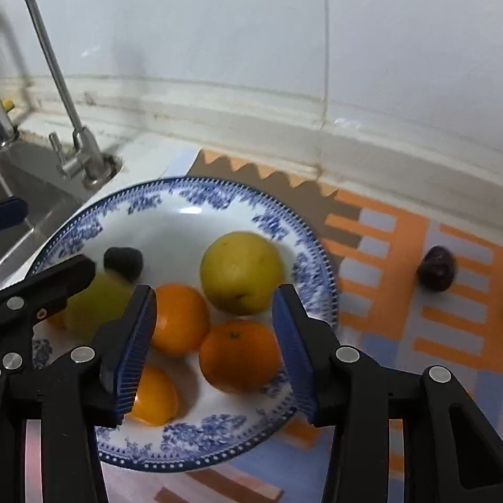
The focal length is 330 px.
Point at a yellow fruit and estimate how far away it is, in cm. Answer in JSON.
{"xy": [155, 405], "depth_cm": 13.5}
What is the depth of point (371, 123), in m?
0.235
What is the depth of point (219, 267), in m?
0.168
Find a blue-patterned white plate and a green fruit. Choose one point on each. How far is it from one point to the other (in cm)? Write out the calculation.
Blue-patterned white plate: pixel (169, 219), depth ≈ 25.1 cm
Green fruit: pixel (242, 269), depth ≈ 16.3 cm
Difference in the image plane ≈ 5.3 cm
Depth difference = 25.1 - 16.3 = 8.8 cm
Straight-line distance = √(difference in the image plane² + depth difference²) = √(5.3² + 8.8²) = 10.3 cm
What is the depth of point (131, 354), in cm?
8.0
